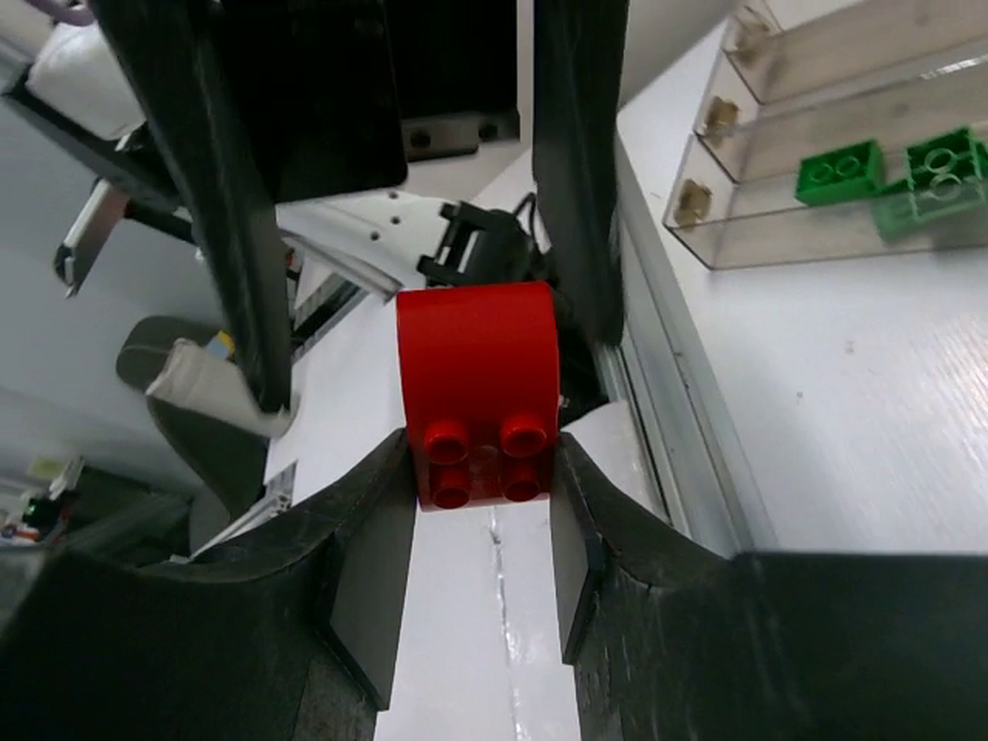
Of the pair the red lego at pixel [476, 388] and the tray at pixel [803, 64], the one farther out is the tray.
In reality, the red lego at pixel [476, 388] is 3.2 centimetres wide.
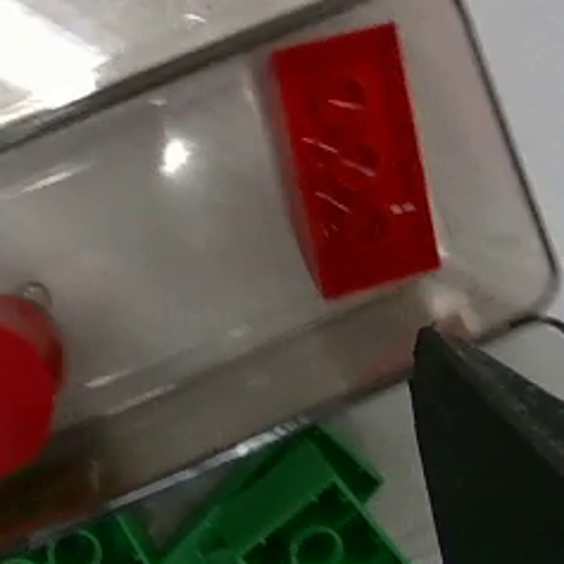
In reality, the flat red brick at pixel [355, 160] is 3.5 centimetres wide.
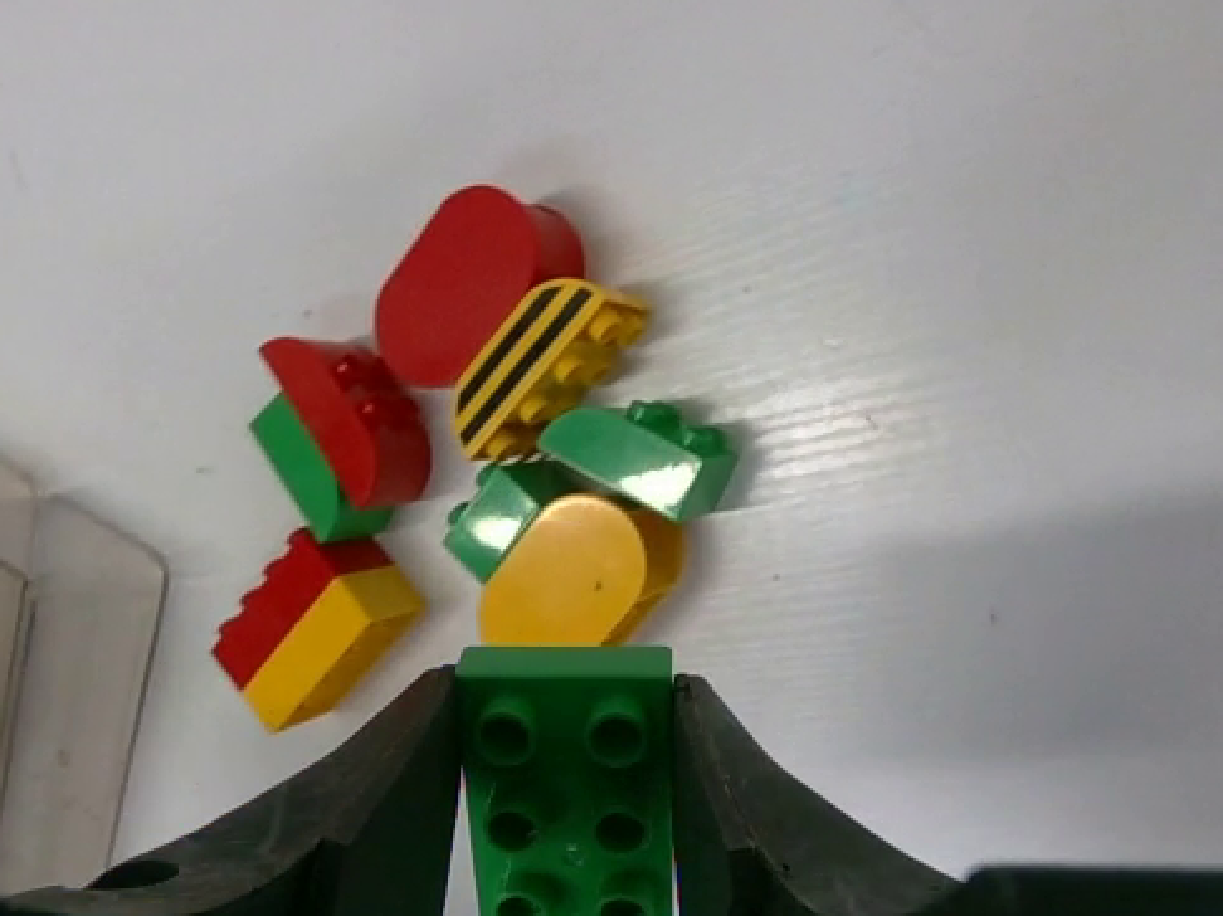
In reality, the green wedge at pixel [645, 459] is 2.8 centimetres wide.
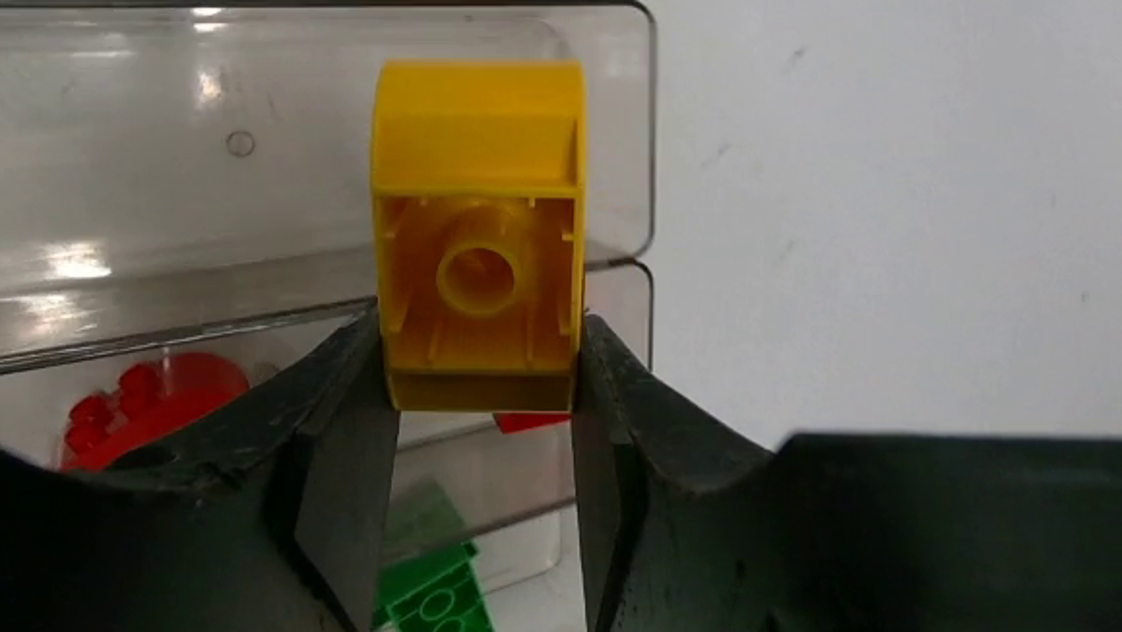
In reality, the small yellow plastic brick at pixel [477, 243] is 3.2 centimetres wide.
